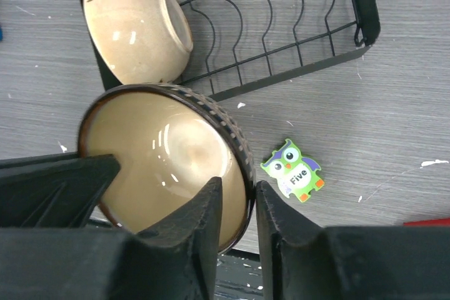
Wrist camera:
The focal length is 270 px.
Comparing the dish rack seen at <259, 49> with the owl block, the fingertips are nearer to the owl block.
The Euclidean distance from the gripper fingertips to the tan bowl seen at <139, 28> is 0.18 m.
